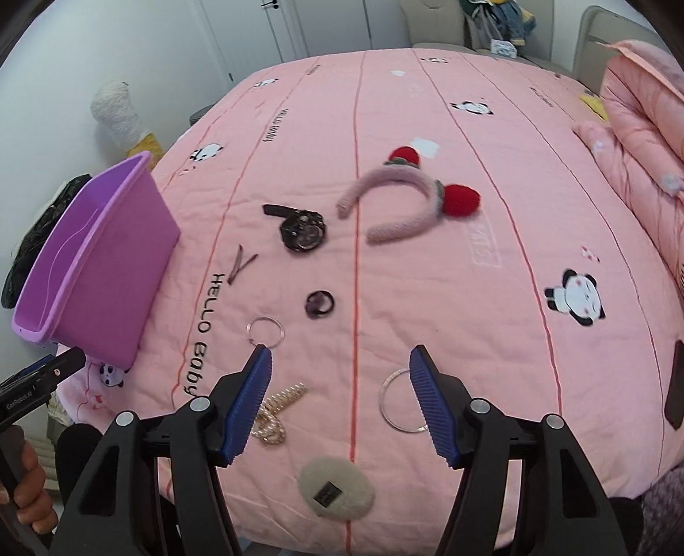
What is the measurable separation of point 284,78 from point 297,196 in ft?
2.856

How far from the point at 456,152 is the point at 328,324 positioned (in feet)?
1.406

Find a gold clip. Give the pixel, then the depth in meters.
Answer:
(275, 412), 0.278 meters

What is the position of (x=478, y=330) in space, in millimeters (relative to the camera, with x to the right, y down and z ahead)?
(162, 61, 290)

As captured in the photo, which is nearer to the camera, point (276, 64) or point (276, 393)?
point (276, 393)

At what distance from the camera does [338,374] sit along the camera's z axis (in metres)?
0.293

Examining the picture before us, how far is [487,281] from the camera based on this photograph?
1.050ft

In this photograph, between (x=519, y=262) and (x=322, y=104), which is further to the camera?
(x=322, y=104)

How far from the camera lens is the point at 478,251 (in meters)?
0.347

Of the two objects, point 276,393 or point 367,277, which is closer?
point 276,393

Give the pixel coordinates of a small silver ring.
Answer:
(265, 331)

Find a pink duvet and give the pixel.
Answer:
(640,133)

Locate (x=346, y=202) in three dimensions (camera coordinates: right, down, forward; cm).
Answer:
(0.7, -11.7, 41.0)

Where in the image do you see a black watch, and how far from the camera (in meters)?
(302, 230), 0.370 meters

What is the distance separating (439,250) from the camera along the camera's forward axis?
35.7cm

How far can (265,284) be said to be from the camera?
1.231 feet

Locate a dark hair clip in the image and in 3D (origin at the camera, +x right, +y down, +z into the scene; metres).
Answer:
(237,267), at (-0.162, -0.017, 0.400)

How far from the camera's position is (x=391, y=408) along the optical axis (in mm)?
262

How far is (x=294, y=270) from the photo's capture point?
381mm

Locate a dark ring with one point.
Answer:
[320, 304]

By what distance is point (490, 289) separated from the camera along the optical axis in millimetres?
314

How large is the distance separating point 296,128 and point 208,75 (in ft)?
8.790

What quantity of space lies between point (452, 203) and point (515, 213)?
122mm
